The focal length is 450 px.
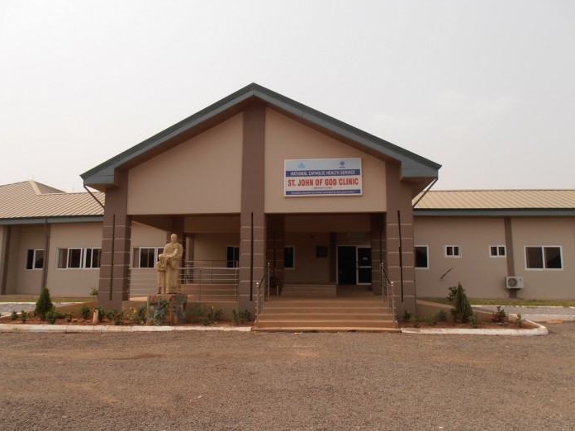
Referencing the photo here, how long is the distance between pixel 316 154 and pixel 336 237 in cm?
663

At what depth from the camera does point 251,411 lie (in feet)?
17.6

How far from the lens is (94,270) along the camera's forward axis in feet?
68.3

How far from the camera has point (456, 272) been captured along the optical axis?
63.0ft

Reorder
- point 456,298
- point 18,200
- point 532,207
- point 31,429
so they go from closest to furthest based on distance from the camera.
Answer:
1. point 31,429
2. point 456,298
3. point 532,207
4. point 18,200

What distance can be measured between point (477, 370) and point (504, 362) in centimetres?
91

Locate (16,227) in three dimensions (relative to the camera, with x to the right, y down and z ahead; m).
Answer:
(-13.16, 0.58, 21.95)

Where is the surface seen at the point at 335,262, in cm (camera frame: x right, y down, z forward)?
(209, 202, 1941)

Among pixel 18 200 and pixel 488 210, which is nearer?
pixel 488 210

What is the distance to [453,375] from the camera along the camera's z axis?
7.02 meters

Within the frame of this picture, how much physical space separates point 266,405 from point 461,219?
52.8 ft

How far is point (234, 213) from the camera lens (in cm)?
1377

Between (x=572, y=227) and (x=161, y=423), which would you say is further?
(x=572, y=227)

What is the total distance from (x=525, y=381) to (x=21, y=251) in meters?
22.3

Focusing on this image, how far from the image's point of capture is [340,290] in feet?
58.8

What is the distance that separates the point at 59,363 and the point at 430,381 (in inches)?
245

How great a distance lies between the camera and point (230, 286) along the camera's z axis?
59.0 feet

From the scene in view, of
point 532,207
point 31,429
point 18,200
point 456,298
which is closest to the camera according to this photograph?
point 31,429

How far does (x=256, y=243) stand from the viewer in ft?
43.7

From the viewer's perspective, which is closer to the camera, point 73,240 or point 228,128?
point 228,128

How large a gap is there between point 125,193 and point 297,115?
5.92 meters

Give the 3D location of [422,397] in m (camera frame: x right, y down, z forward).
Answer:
(1.78, 2.40, 5.90)

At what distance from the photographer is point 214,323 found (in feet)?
40.9
